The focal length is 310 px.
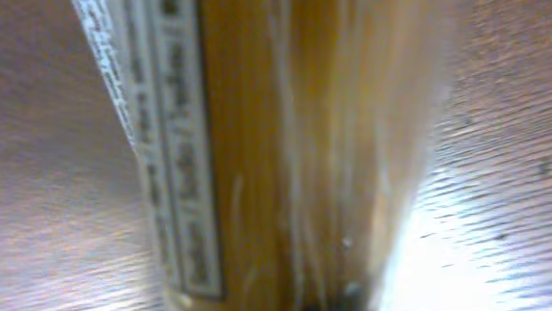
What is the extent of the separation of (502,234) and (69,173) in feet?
0.48

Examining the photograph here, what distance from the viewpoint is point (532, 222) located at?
102 millimetres

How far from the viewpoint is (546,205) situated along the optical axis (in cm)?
10.0

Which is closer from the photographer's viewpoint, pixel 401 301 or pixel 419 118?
pixel 419 118

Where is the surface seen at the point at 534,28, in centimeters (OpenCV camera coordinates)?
(7.0, -3.4, 8.1)

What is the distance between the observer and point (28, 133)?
97mm

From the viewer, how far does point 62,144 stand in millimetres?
98

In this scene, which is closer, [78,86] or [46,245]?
[78,86]

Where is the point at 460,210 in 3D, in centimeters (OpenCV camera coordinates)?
(6.1, 1.8, 10.1)

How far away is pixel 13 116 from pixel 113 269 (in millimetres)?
60

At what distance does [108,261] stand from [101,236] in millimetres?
11

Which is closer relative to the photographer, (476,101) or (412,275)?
(476,101)

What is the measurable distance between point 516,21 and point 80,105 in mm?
125

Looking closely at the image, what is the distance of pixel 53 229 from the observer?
109 millimetres

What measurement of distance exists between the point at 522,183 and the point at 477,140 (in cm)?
2.3

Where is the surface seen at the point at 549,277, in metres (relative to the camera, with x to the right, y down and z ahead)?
(0.100, 0.045, 0.110)

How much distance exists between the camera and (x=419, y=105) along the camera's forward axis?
0.09m

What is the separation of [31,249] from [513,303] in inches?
7.03

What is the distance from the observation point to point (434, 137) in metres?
0.09

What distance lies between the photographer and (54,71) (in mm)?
90

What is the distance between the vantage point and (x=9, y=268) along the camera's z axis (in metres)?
0.12
